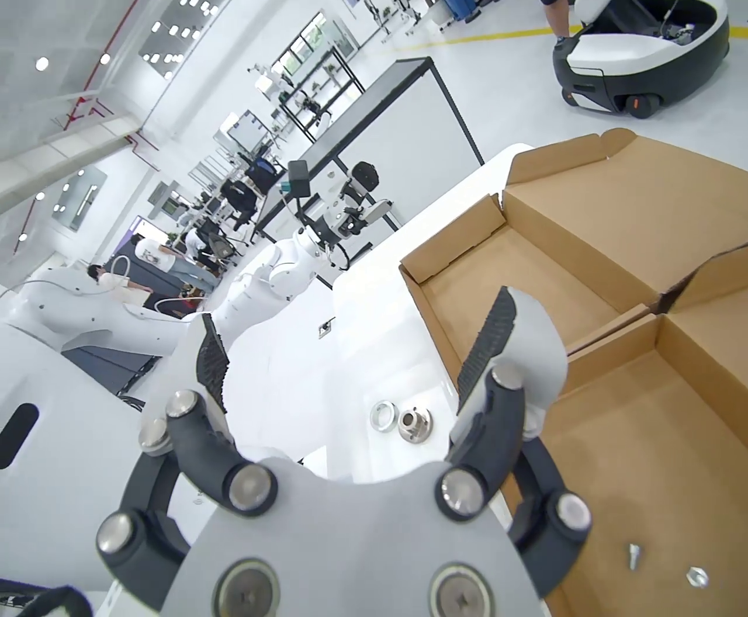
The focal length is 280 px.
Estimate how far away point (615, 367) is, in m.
0.293
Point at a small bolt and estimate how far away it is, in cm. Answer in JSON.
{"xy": [633, 555], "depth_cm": 20.3}
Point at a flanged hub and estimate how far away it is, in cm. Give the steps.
Position in the image: (415, 425)
Edges: (415, 406), (415, 443)
Span in the image = 443 - 406 = 37 px
Physical span ≈ 5.1 cm
Distance = focal length · physical span / span in the image = 280 · 5.1 / 37 = 38.6 cm
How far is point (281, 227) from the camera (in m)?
0.957
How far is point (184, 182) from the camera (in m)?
5.574
